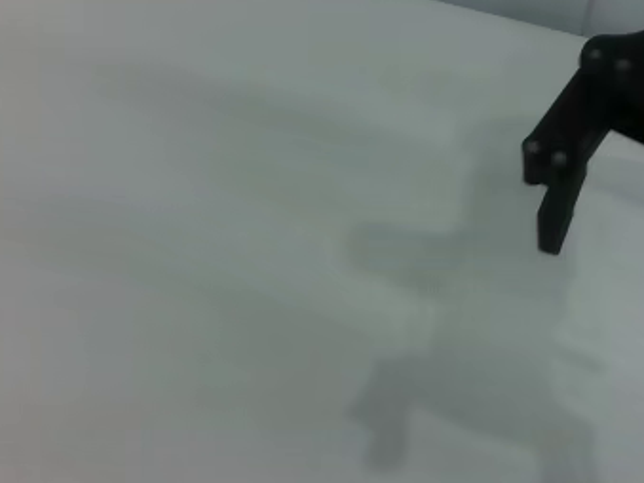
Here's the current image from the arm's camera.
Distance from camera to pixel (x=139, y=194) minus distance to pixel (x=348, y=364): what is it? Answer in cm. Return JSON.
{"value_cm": 8.7}
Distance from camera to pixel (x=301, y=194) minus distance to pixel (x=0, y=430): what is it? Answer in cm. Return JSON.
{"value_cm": 18.0}
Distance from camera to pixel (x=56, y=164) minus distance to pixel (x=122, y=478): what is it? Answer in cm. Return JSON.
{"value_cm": 17.3}
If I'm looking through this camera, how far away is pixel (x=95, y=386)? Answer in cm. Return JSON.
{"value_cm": 44.9}
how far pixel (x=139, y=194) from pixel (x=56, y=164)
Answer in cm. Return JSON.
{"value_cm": 4.6}
